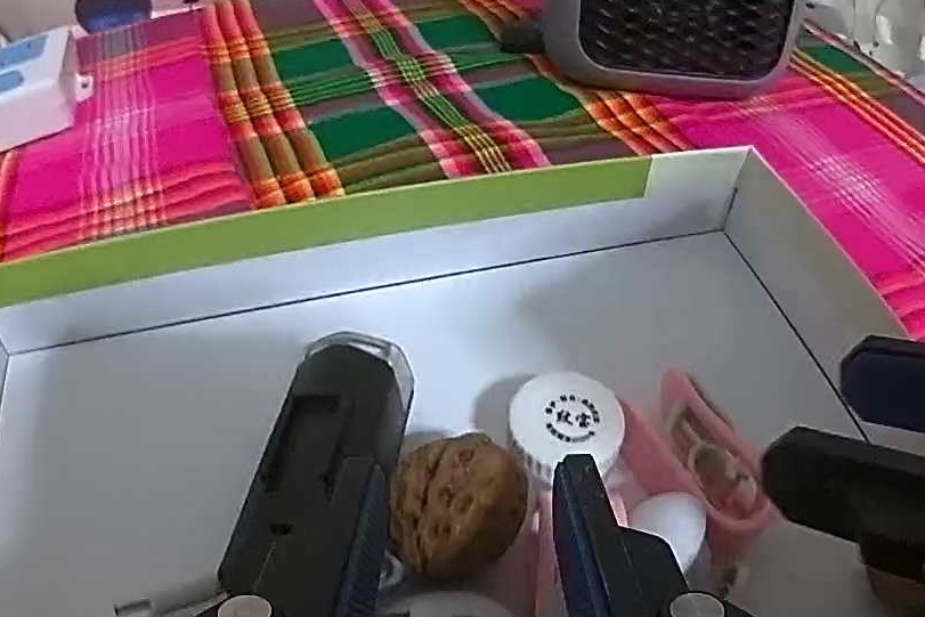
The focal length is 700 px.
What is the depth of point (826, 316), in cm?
18.4
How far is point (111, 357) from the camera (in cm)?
18.2
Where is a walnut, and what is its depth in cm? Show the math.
Pixel: (459, 511)
Opposite edges: (459, 435), (459, 582)
Apparent size = 582 − 435 = 147 px
True size ≈ 2.9 cm
Depth = focal length × true size / apparent size = 700 × 2.9 / 147 = 13.8 cm
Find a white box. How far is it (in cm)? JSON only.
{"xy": [151, 425], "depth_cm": 16.9}
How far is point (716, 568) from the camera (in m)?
0.14
